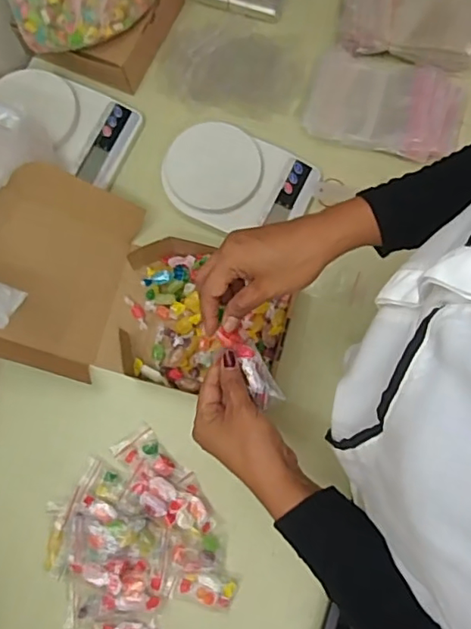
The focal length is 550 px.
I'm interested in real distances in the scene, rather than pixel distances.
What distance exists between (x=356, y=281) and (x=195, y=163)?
243 millimetres

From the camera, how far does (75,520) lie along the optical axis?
589 mm

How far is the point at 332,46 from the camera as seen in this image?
2.375 feet

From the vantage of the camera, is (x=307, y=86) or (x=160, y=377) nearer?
(x=160, y=377)

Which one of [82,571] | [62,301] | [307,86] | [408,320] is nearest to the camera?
[408,320]

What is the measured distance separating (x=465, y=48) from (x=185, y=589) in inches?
28.79

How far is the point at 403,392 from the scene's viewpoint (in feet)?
0.991

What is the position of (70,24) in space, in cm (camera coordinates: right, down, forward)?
(-18.9, -33.3, 65.4)

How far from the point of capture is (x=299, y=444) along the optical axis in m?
0.621

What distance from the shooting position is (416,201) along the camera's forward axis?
1.478 feet

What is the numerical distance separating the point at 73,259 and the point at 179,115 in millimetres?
235

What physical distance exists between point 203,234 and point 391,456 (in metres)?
0.444

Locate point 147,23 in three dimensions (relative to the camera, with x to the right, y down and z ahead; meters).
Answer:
(-0.108, -0.357, 0.693)

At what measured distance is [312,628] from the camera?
22.90 inches

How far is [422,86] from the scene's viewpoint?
2.285 feet

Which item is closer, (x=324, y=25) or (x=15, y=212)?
(x=15, y=212)

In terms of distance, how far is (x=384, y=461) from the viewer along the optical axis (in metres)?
0.316

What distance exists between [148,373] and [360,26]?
502mm

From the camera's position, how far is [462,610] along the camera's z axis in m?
0.256

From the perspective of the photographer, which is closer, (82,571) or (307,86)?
(82,571)

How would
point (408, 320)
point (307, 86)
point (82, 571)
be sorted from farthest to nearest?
point (307, 86)
point (82, 571)
point (408, 320)

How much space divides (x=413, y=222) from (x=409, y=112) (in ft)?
0.970

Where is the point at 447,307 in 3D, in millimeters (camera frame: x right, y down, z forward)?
(115, -4, 293)
